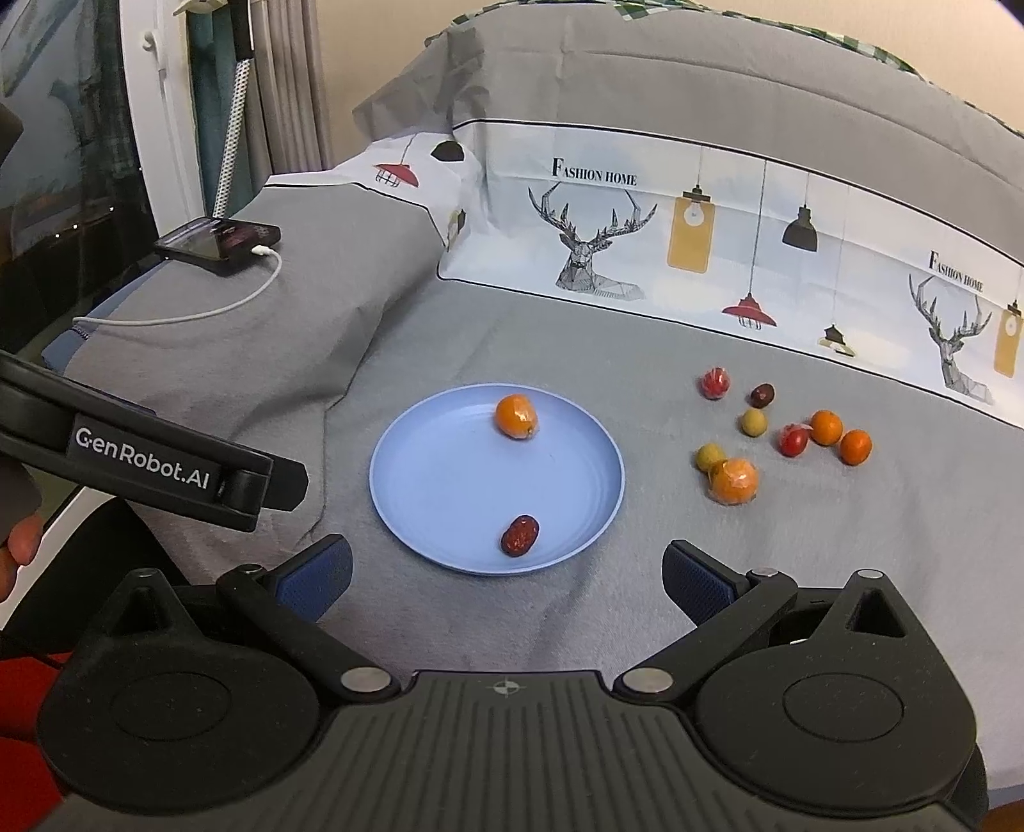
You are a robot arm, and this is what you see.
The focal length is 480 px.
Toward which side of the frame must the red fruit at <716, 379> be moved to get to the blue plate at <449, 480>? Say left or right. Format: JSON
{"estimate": "left"}

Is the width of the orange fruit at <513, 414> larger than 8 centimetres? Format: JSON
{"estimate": false}

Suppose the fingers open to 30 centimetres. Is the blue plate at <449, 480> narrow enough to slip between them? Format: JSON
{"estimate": true}

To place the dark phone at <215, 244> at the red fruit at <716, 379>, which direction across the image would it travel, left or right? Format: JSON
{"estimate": "right"}

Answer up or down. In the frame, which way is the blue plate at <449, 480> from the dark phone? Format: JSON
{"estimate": "down"}

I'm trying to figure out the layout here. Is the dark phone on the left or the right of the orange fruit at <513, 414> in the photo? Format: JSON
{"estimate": "left"}

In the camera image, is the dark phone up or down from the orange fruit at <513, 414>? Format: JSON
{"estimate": "up"}

